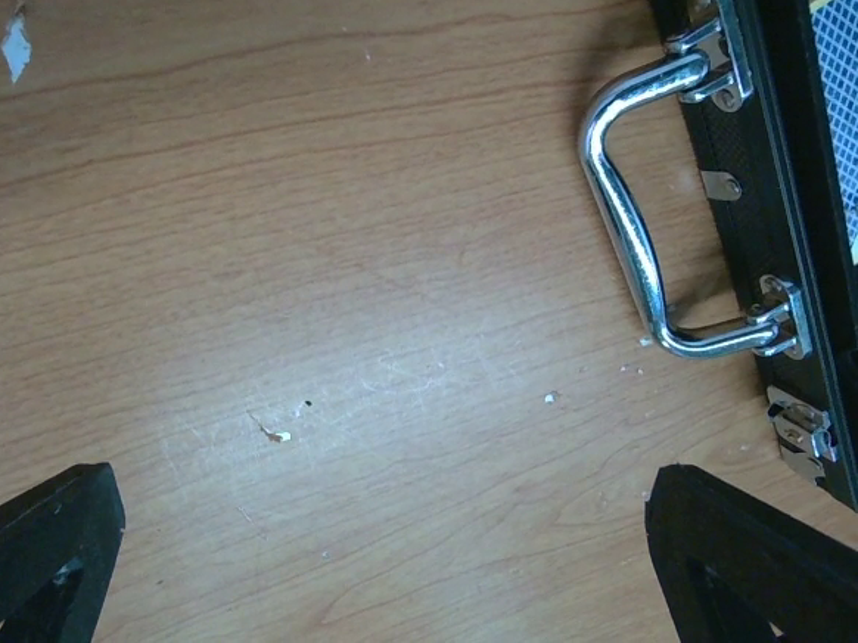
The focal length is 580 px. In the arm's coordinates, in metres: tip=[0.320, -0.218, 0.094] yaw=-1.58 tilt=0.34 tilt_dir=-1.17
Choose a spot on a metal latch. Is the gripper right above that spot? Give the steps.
Metal latch: pixel (804, 428)
Spot straight below the gripper: (299, 333)
Gap right in the image ≈ 0.182 m
Gap up in the image ≈ -0.051 m
Image right, in the arm's axes = (cos(yaw), sin(yaw)) = (cos(-1.58), sin(-1.58)) = (-0.009, -1.000)
Image up, in the arm's axes = (-sin(yaw), cos(yaw)) = (1.000, -0.009)
Move = gap right · image right + gap up · image up = 0.182 · (-0.009, -1.000) + (-0.051) · (1.000, -0.009) = (-0.053, -0.182) m
Target = tip + move = (0.320, -0.218) + (-0.053, -0.182) = (0.267, -0.400) m
Length of the move = √((-0.053)² + (-0.182)²) = 0.190 m
Lined up (within 0.02 m)? 0.190 ≥ 0.02, so no
